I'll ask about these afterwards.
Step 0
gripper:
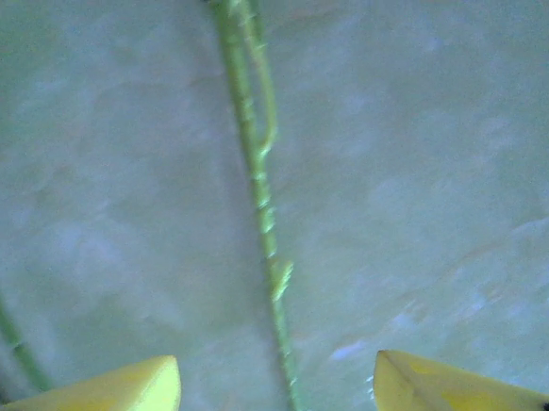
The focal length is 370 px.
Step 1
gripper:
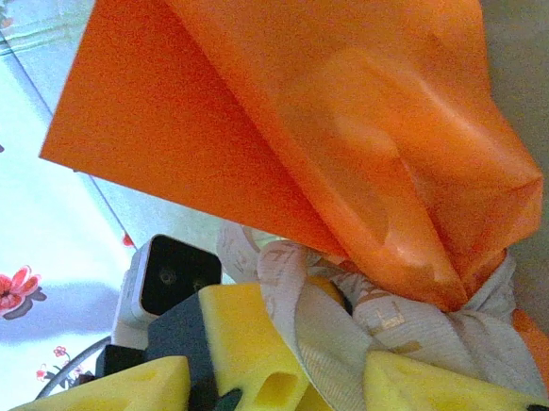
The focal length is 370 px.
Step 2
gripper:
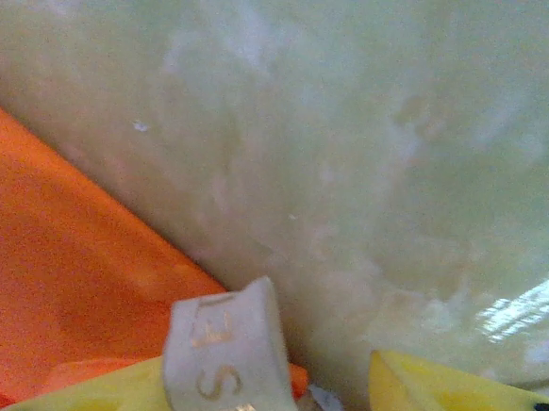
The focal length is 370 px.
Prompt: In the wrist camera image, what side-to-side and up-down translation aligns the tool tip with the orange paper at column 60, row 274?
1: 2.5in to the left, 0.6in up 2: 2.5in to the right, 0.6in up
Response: 1: 2.5in to the left, 0.6in up

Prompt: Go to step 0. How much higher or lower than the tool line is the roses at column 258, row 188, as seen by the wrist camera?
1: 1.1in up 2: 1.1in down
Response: 1: 1.1in up

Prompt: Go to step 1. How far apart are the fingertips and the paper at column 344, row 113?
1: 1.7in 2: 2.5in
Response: 2: 2.5in

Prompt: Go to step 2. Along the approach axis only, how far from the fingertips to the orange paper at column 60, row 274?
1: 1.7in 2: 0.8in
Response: 2: 0.8in

